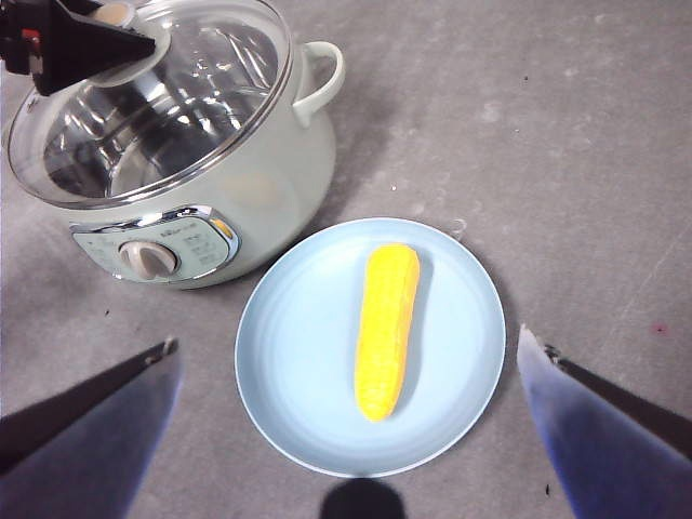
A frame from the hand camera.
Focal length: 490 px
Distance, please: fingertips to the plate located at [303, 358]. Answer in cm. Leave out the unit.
25.1
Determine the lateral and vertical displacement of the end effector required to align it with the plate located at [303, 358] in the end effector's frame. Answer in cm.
3.9 to the left, 13.6 down
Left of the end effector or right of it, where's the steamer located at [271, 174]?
left
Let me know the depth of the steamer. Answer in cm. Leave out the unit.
36.0
